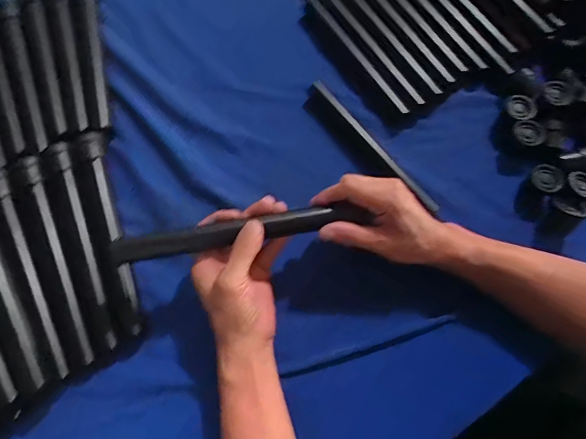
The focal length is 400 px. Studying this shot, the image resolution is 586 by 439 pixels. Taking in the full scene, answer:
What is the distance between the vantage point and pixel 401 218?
38.0 cm

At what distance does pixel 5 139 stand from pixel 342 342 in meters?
0.459

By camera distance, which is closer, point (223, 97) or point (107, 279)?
point (107, 279)

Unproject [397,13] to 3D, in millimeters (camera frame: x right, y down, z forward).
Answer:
(142, -282, 540)

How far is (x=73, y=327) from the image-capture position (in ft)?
1.327

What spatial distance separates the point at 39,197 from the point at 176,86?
0.216 meters

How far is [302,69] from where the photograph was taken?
1.777 ft

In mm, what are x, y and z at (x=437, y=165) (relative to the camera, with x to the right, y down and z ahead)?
(178, -67, 487)

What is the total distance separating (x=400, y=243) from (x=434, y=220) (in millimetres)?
47

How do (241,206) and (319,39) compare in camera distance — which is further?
(319,39)

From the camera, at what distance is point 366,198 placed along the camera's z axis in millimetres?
377

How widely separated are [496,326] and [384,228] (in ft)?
0.543

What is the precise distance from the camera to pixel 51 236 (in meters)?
0.437

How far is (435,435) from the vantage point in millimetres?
398

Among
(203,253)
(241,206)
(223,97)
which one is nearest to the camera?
(203,253)

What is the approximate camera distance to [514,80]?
496 millimetres

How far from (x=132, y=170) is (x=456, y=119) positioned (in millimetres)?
411

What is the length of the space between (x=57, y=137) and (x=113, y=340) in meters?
0.257

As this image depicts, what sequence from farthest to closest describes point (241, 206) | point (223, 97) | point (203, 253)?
point (223, 97)
point (241, 206)
point (203, 253)

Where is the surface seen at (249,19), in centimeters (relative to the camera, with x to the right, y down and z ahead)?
(-6.1, -28.3, 55.9)

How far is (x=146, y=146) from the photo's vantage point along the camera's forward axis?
487mm

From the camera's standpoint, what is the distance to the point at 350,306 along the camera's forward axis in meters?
0.448

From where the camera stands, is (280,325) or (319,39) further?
(319,39)
